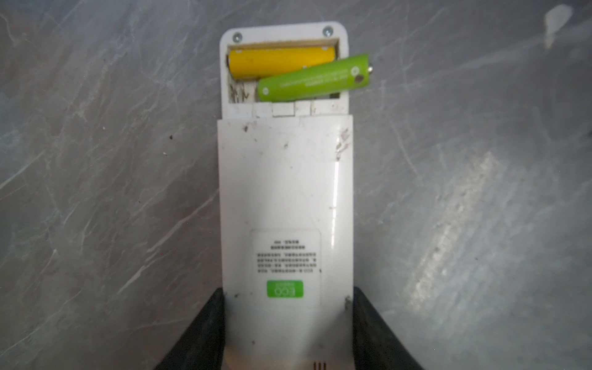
From where the camera sits, does the point at (342, 339) lie nearer than the point at (104, 116)? (yes/no)
Answer:
yes
what depth is the point at (81, 85) at
(Unit: cm)
Answer:
14.1 centimeters
Depth reading at the point at (414, 212), in cm?
Answer:
8.9 centimeters
distance camera the point at (325, 97)
(Unit: cm)
Answer:
8.6 centimeters
